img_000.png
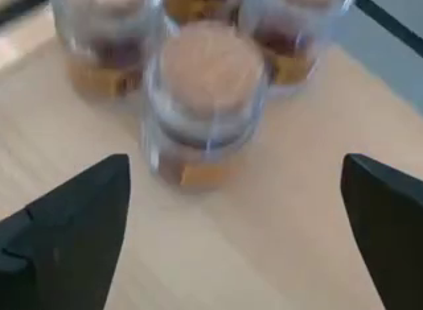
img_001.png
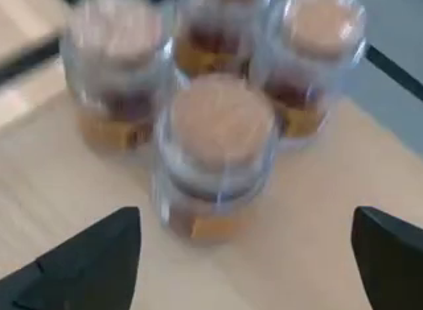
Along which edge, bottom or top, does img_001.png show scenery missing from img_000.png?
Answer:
top
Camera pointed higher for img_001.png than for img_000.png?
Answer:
yes
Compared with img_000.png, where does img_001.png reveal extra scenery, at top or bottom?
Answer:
top
